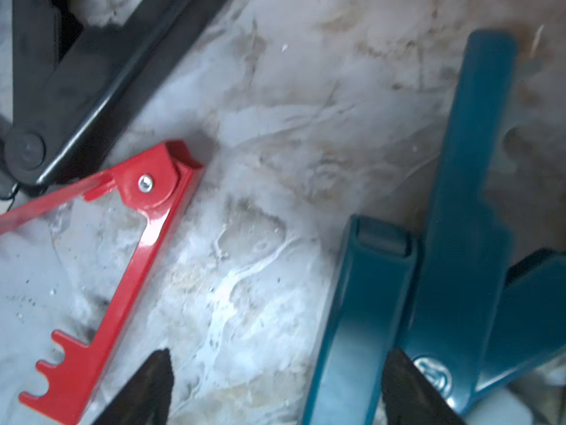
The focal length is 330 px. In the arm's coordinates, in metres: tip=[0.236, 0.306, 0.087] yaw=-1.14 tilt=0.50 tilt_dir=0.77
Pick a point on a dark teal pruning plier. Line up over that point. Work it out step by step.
Dark teal pruning plier: pixel (356, 336)
Where the gripper would land: (306, 288)
Offset right in the image ≈ 0.023 m
Offset up in the image ≈ -0.006 m
Image right, in the arm's axes = (cos(yaw), sin(yaw)) = (cos(-1.14), sin(-1.14)) = (0.418, -0.909)
Image up, in the arm's axes = (-sin(yaw), cos(yaw)) = (0.909, 0.418)
Move = offset right * image right + offset up * image up = 0.023 * (0.418, -0.909) + (-0.006) * (0.909, 0.418) = (0.004, -0.023) m
New position = tip + move = (0.236, 0.306) + (0.004, -0.023) = (0.240, 0.283) m
Distance to move = sqrt(0.004^2 + (-0.023)^2) = 0.023 m
Lined up before moving (within 0.02 m)? 0.023 >= 0.02, so no
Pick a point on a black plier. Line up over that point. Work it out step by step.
Black plier: pixel (97, 71)
Where the gripper would land: (306, 288)
Offset right in the image ≈ -0.091 m
Offset up in the image ≈ 0.094 m
Image right, in the arm's axes = (cos(yaw), sin(yaw)) = (cos(-1.14), sin(-1.14)) = (0.418, -0.909)
Image up, in the arm's axes = (-sin(yaw), cos(yaw)) = (0.909, 0.418)
Move = offset right * image right + offset up * image up = -0.091 * (0.418, -0.909) + 0.094 * (0.909, 0.418) = (0.047, 0.122) m
New position = tip + move = (0.236, 0.306) + (0.047, 0.122) = (0.283, 0.428) m
Distance to move = sqrt(0.047^2 + 0.122^2) = 0.131 m
Lined up before moving (within 0.02 m)? 0.131 >= 0.02, so no
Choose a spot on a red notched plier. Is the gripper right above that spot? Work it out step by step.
Red notched plier: pixel (146, 186)
Where the gripper would land: (306, 288)
Offset right in the image ≈ -0.068 m
Offset up in the image ≈ 0.047 m
Image right, in the arm's axes = (cos(yaw), sin(yaw)) = (cos(-1.14), sin(-1.14)) = (0.418, -0.909)
Image up, in the arm's axes = (-sin(yaw), cos(yaw)) = (0.909, 0.418)
Move = offset right * image right + offset up * image up = -0.068 * (0.418, -0.909) + 0.047 * (0.909, 0.418) = (0.014, 0.081) m
New position = tip + move = (0.236, 0.306) + (0.014, 0.081) = (0.250, 0.387) m
Distance to move = sqrt(0.014^2 + 0.081^2) = 0.082 m
Lined up (within 0.02 m)? 0.082 >= 0.02, so no
